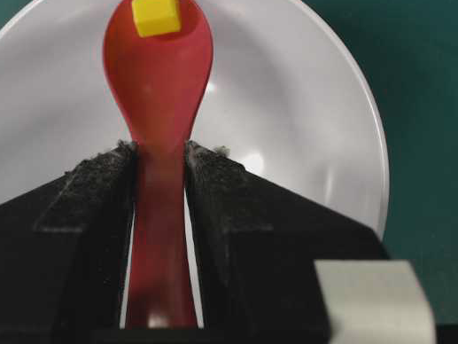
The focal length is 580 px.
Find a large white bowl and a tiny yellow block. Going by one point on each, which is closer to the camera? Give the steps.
Large white bowl: pixel (290, 104), depth ≈ 22.0 cm
Tiny yellow block: pixel (155, 9), depth ≈ 19.7 cm
Depths: 19.7 < 22.0
Closer to the camera: tiny yellow block
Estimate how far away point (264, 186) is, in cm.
11.4
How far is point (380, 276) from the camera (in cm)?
7.7
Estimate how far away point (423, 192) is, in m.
0.240
